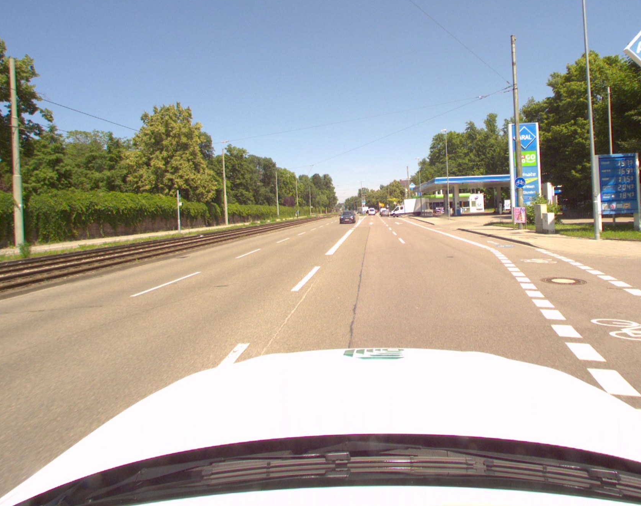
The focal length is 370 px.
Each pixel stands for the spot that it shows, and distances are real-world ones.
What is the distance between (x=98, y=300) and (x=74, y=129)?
68.8 meters

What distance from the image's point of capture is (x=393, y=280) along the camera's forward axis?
7739 millimetres

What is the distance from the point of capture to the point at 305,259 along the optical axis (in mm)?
11878

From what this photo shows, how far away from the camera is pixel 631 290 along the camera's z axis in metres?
5.95

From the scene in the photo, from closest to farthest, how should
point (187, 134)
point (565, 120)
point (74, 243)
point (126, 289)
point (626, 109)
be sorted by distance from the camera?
point (126, 289), point (626, 109), point (74, 243), point (565, 120), point (187, 134)

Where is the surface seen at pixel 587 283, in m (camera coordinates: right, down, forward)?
(5.17, 0.61, 6.68)

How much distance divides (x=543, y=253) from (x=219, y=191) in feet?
150

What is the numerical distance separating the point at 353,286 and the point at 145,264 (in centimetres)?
865

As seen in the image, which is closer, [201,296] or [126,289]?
[201,296]

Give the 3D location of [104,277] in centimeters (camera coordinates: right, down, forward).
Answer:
(-560, 55, 1087)

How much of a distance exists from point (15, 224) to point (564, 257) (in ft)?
88.7

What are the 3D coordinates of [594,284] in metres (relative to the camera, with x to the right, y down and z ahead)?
(5.27, 0.61, 6.61)

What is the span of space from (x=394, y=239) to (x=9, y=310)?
47.3 feet

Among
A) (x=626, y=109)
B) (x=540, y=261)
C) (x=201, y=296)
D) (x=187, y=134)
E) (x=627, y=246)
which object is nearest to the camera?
(x=201, y=296)

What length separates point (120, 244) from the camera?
23.4 meters

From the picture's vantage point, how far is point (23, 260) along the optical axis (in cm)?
1655

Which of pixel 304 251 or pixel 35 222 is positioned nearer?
pixel 304 251

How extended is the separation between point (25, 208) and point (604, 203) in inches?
1202

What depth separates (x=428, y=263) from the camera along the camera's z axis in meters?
9.96

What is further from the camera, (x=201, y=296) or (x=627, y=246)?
(x=627, y=246)

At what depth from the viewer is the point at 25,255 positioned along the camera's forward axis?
17.7 metres

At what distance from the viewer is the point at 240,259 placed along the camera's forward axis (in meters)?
12.8

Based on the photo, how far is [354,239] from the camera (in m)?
19.3
